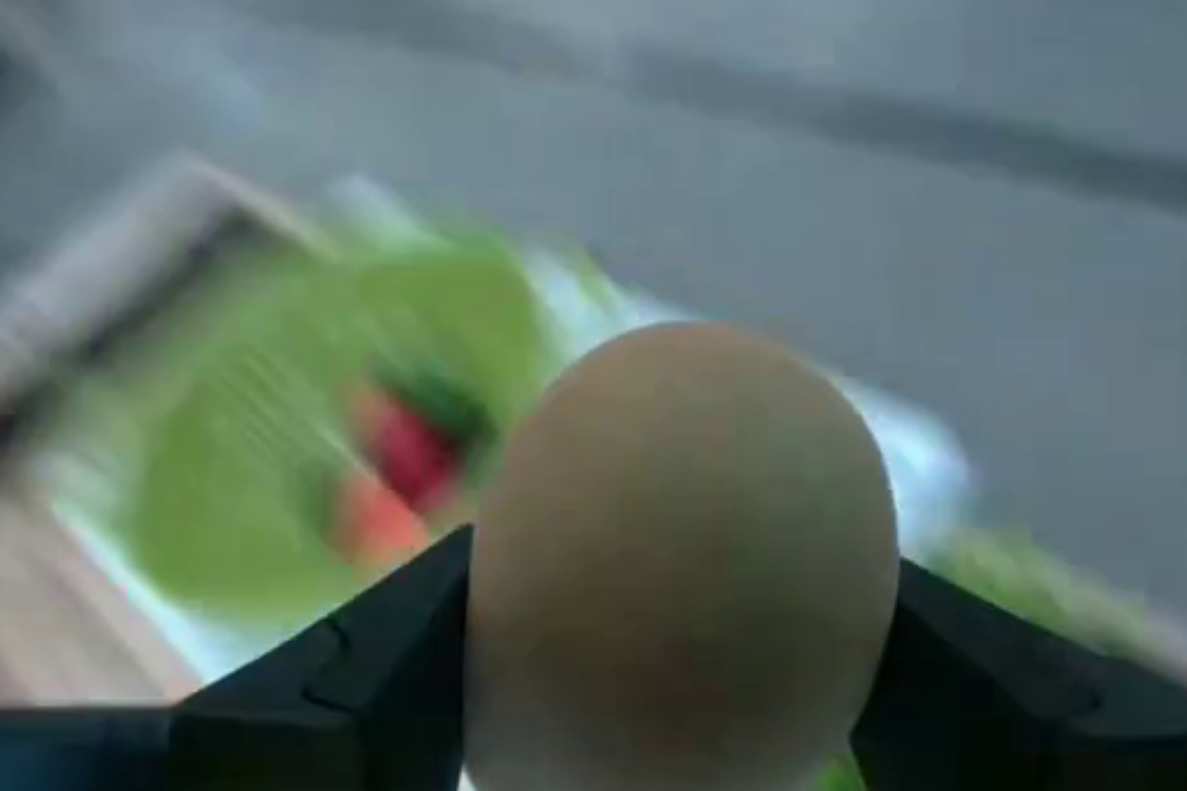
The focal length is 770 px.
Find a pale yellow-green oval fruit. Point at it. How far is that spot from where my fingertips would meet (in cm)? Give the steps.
Where the fingertips would meet: pixel (657, 558), depth ≈ 10.9 cm
Pale yellow-green oval fruit: pixel (686, 563), depth ≈ 7.7 cm
Ahead = object depth - fingertip depth = 7.7 - 10.9 = -3.2 cm
Right of the fingertips ≈ 0.0 cm
Down from the fingertips ≈ -0.5 cm
Total distance = sqrt(ahead^2 + right^2 + down^2) = sqrt((-3.2)^2 + 0.0^2 + (-0.5)^2) = 3.2 cm
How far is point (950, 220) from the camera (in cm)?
153.7
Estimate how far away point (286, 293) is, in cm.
28.9
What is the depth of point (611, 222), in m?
1.773
